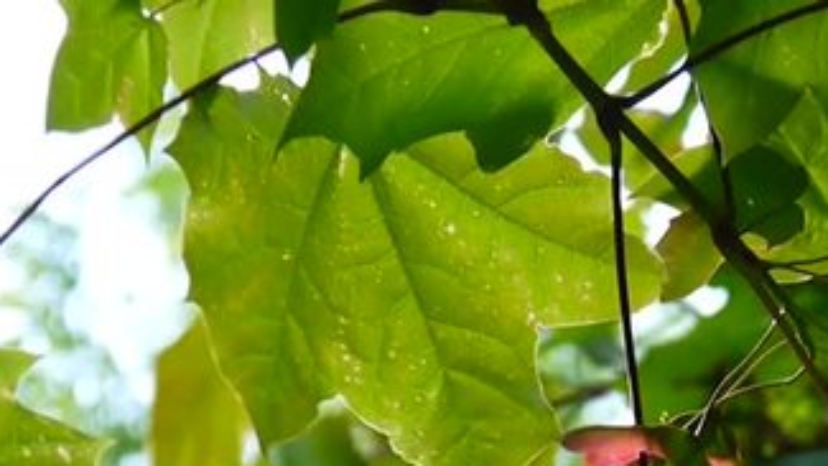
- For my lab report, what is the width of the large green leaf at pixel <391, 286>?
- approximately 97 millimetres
